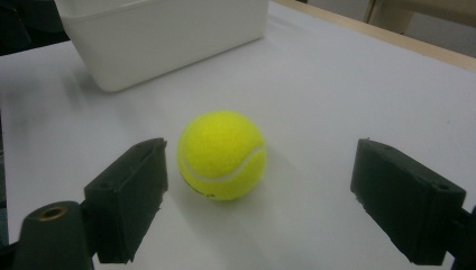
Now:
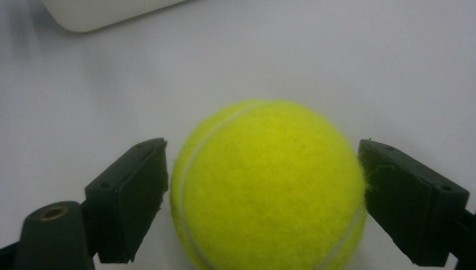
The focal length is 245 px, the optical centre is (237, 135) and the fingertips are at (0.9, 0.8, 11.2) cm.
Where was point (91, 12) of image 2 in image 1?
[122, 79]
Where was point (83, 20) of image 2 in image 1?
[115, 83]
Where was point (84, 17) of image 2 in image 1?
[117, 82]
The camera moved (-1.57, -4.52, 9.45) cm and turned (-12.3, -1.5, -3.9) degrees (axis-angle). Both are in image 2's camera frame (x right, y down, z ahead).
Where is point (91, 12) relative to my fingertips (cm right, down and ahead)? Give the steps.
In image 1: (122, 79)
Lens distortion: small
Corrected for the turn = (122, 79) rotated by (12.3, 1.5, 3.9) degrees = (127, 13)
Shift in x = 127 - 91 = 36 px
Pixels from centre = 127 - 237 = -110 px
Depth = (focal length × move right - pixels from centre × move ahead) / shift = (245 × (-1.57) - (-110) × 9.45) / 36 = (-384.65 - (-1039.5)) / 36 = 654.85 / 36 = 18.2 cm
Right of the camera ≈ -11.0 cm
Down from the camera ≈ -9.2 cm
Offset = (right, down, depth) - fingertips = (-11.0, -9.2, 18.2) - (0.9, 0.8, 11.2) = (-11.9, -10.0, 7.0) cm
Between the fingers? no
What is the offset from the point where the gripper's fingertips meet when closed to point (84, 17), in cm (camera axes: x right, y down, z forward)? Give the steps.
In image 1: (117, 82)
Lens distortion: small
Corrected for the turn = (117, 82) rotated by (12.3, 1.5, 3.9) degrees = (122, 16)
Shift in x = 122 - 84 = 38 px
Pixels from centre = 122 - 237 = -115 px
Depth = (focal length × move right - pixels from centre × move ahead) / shift = (245 × (-1.57) - (-115) × 9.45) / 38 = (-384.65 - (-1086.75)) / 38 = 702.1 / 38 = 18.5 cm
Right of the camera ≈ -11.6 cm
Down from the camera ≈ -9.1 cm
Offset = (right, down, depth) - fingertips = (-11.6, -9.1, 18.5) - (0.9, 0.8, 11.2) = (-12.5, -9.9, 7.3) cm
Between the fingers? no
